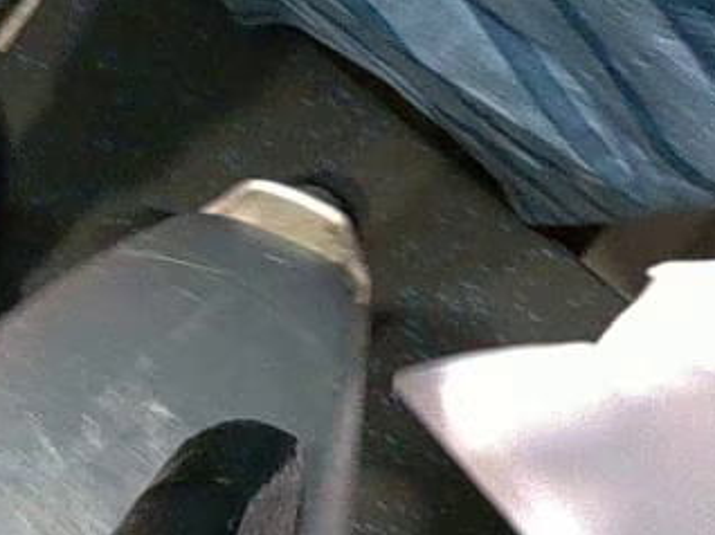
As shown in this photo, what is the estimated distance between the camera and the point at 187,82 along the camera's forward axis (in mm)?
581

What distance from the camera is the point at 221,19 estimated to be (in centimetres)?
57.5

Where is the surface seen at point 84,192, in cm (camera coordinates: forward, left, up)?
(58.8, 17.1, 4.6)

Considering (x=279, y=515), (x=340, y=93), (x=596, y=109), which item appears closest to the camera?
(x=279, y=515)

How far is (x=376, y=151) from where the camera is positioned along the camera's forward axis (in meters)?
0.587

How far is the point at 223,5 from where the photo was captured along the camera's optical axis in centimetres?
57.5

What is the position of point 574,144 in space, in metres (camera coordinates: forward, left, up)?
(0.313, -0.075, 0.042)

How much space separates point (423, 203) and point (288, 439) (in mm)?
501

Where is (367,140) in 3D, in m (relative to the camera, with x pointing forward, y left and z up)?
(0.585, -0.007, 0.080)

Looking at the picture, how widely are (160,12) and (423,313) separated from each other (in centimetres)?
24.6

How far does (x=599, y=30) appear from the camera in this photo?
0.759ft

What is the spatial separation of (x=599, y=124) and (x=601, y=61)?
5.0 cm

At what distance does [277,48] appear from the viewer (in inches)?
22.74

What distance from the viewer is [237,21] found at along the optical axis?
22.33 inches

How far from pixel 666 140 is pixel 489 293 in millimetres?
330

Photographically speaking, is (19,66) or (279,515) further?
(19,66)

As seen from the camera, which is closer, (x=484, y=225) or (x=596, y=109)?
(x=596, y=109)

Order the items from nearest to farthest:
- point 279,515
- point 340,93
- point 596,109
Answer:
point 279,515 → point 596,109 → point 340,93

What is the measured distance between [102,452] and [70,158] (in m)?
0.501

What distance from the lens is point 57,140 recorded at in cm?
58.6

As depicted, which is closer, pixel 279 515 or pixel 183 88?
pixel 279 515

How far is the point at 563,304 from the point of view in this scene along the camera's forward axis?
0.575 meters
